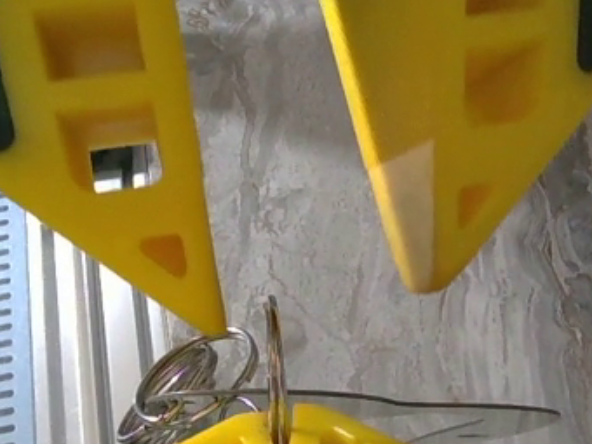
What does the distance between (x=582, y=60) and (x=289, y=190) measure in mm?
400

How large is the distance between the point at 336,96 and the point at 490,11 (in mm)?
427

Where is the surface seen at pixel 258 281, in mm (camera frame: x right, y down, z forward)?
(-25, 39, 459)

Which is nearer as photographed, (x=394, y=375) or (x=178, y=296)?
(x=178, y=296)

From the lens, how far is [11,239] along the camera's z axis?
474mm

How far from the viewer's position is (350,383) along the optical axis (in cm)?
43.3

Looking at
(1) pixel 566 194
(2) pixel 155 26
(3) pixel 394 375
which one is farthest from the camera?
(1) pixel 566 194

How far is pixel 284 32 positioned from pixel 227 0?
0.190 ft

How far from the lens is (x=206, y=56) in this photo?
52.8cm

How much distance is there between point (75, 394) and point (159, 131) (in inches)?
15.55

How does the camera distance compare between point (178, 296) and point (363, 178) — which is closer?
point (178, 296)

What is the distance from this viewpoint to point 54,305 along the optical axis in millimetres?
456

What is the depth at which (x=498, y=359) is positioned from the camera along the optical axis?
437 mm

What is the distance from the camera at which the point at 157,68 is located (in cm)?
7.5

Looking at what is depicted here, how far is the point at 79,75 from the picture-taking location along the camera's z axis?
0.272 feet

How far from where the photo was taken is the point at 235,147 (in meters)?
0.498

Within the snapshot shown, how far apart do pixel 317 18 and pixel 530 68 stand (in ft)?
1.560

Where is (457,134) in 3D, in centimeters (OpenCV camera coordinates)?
(2.0, -1.1, 8.6)

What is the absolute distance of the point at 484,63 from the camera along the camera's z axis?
0.289 feet

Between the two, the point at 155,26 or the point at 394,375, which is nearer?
the point at 155,26

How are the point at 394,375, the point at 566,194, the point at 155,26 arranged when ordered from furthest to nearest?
the point at 566,194
the point at 394,375
the point at 155,26

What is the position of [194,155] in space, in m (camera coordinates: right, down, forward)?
(-0.012, -0.008, 0.079)

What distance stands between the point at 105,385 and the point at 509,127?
397 millimetres
